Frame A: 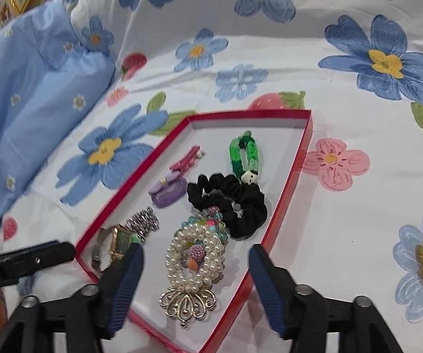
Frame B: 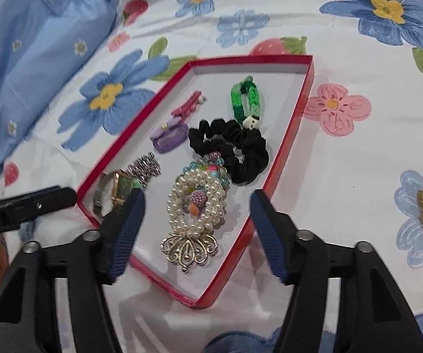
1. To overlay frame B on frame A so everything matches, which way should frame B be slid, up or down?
down
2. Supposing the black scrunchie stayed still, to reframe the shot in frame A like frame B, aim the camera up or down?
down
